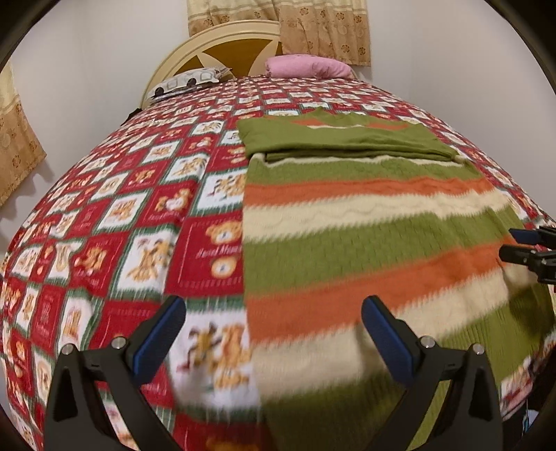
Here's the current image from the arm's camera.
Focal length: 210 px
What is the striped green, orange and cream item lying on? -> a red and white patchwork bedspread
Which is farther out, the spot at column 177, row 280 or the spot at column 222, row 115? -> The spot at column 222, row 115.
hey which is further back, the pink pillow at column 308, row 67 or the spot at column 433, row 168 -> The pink pillow at column 308, row 67.
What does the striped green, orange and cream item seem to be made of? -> fabric
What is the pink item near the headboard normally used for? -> resting the head
